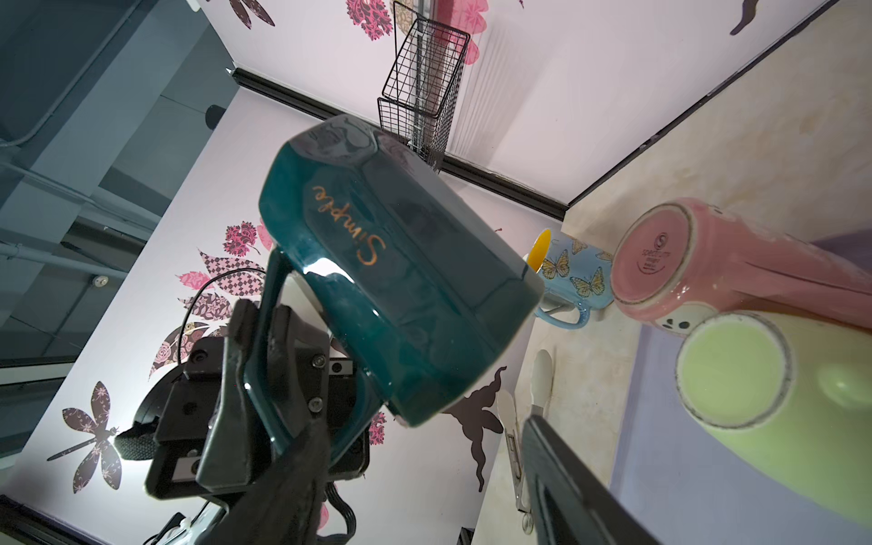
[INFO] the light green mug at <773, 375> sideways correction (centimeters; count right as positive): 15.6
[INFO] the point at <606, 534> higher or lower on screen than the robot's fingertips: lower
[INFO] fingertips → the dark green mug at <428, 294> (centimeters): 4.1
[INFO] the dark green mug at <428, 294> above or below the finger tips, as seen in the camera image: above
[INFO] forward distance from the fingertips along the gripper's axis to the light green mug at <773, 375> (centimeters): 4.0
